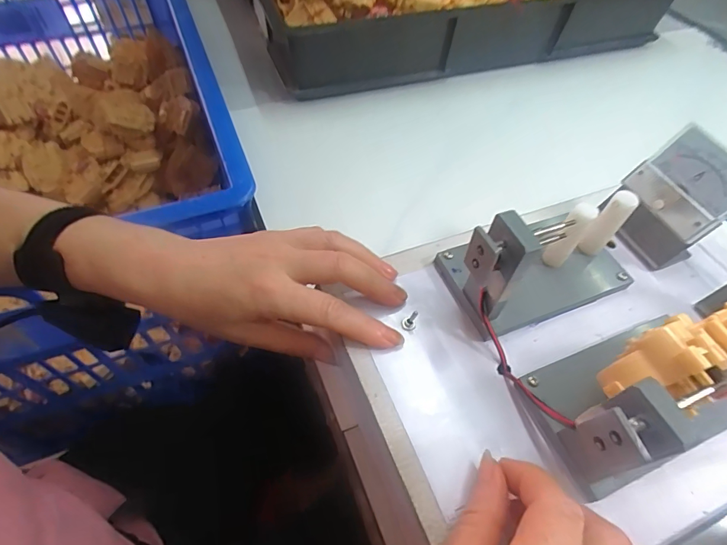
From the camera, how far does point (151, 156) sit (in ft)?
2.65

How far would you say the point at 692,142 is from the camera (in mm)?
283

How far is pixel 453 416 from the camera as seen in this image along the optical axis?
0.779 ft

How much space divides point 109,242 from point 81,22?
862 mm

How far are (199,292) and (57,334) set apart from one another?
0.31 metres

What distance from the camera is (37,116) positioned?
0.79m

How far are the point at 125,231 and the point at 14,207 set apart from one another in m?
0.09

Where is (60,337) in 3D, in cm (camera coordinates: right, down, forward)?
(-33.3, 7.2, 45.9)

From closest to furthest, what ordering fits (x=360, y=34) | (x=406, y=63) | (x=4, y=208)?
(x=4, y=208) → (x=360, y=34) → (x=406, y=63)

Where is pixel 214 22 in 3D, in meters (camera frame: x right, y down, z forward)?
(-0.239, -0.401, 0.670)

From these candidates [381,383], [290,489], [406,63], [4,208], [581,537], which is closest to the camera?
[581,537]

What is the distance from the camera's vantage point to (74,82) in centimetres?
88.2

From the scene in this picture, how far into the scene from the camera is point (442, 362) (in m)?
0.26

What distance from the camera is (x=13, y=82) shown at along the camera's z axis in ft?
2.57

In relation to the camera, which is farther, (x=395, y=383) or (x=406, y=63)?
(x=406, y=63)

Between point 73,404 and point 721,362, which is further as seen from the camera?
point 73,404

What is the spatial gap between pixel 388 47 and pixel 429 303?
1.162 ft

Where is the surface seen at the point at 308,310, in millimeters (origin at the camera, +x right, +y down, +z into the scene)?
(-33, 22, 249)

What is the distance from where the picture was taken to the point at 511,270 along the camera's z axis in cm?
22.1

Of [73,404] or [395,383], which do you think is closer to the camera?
[395,383]

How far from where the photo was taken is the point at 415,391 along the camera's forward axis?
0.24 m

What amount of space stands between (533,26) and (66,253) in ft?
1.88

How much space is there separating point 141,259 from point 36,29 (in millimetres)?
930
